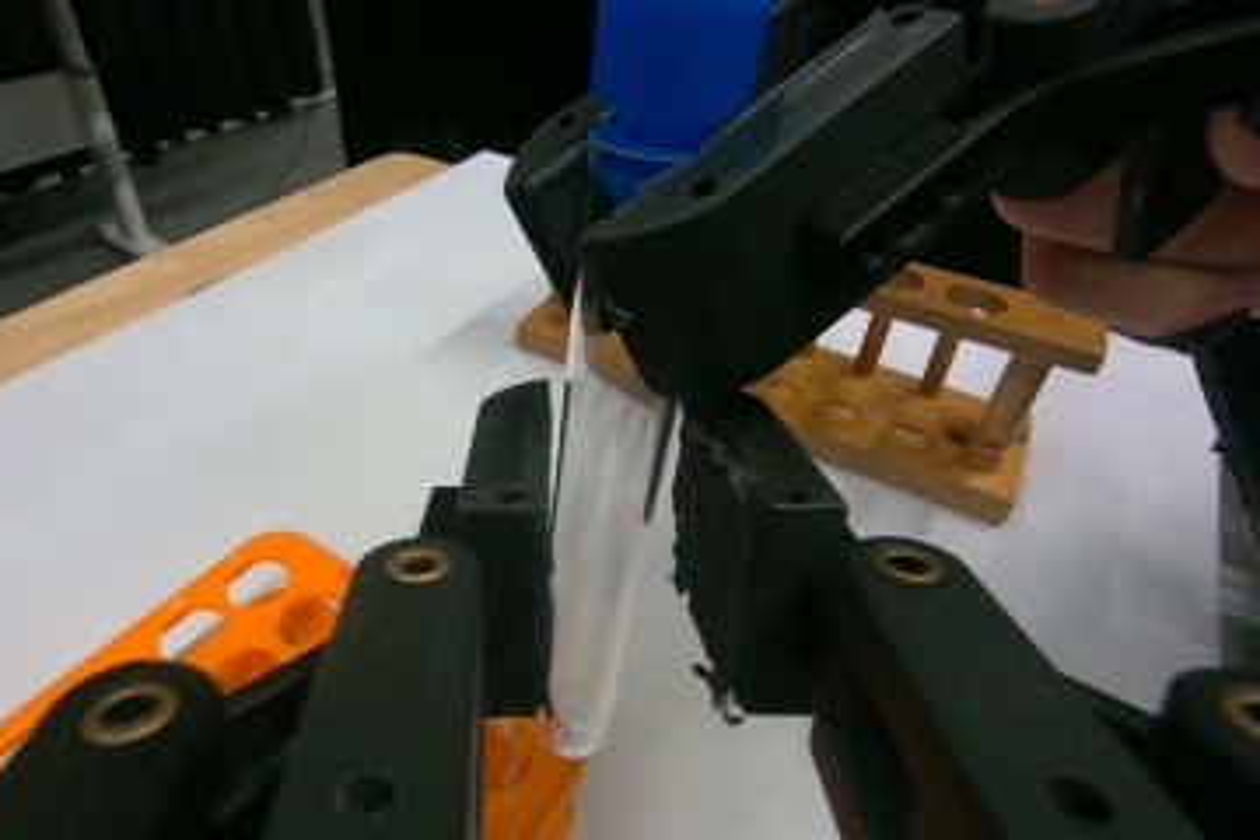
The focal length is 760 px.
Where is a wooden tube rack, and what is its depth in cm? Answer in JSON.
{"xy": [929, 439], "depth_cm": 33.5}
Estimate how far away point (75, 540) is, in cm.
29.7
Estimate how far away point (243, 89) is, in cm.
225.7
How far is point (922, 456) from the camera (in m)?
0.33
